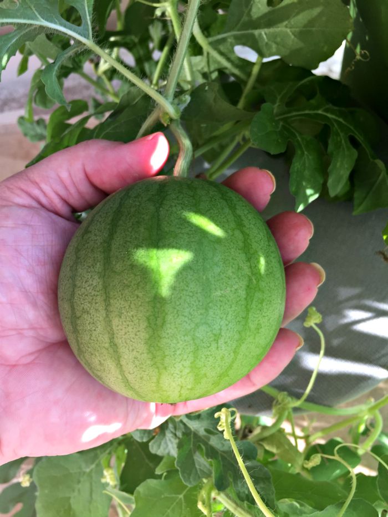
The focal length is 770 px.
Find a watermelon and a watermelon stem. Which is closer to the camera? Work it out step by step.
Watermelon: at (171, 289), depth ≈ 25.4 cm
Watermelon stem: at (182, 149), depth ≈ 29.1 cm
Depths: 25.4 < 29.1
Closer: watermelon
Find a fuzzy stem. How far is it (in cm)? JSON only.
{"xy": [135, 80], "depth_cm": 28.0}
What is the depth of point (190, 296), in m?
0.254
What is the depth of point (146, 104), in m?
0.315
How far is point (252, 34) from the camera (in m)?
0.317
